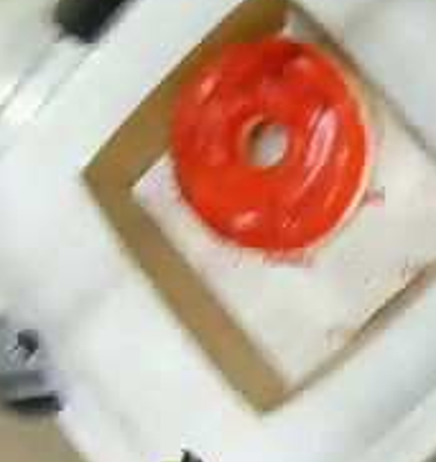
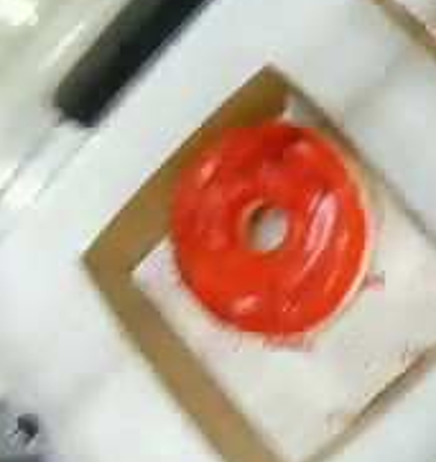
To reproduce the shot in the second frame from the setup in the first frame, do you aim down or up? Up
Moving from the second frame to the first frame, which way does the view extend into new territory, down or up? Down
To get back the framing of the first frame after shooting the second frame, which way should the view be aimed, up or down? Down
